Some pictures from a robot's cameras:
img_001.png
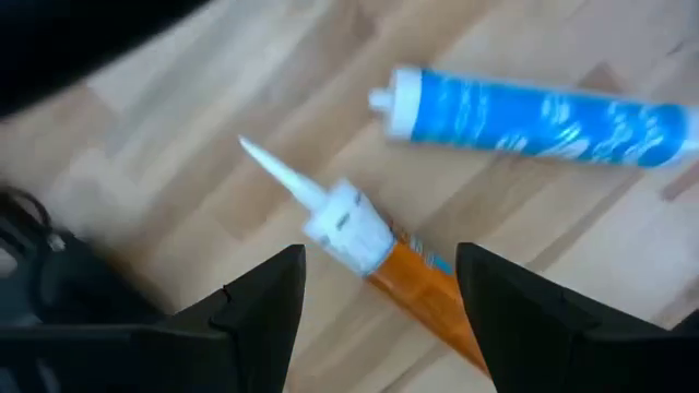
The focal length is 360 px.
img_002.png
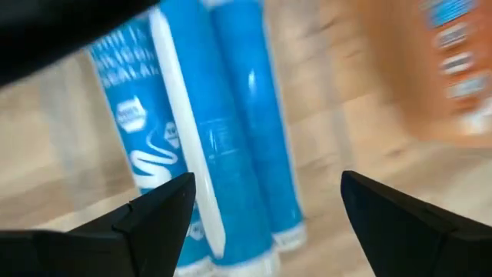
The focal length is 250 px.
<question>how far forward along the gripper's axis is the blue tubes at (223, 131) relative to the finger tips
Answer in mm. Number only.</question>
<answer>53</answer>
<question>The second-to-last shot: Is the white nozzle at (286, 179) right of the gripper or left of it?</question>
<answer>left</answer>
